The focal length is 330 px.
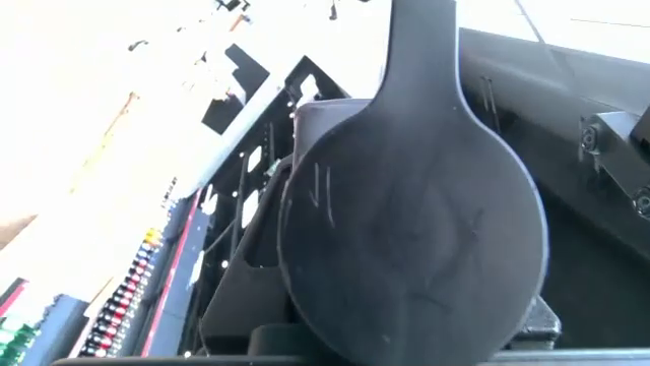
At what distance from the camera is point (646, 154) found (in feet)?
0.749
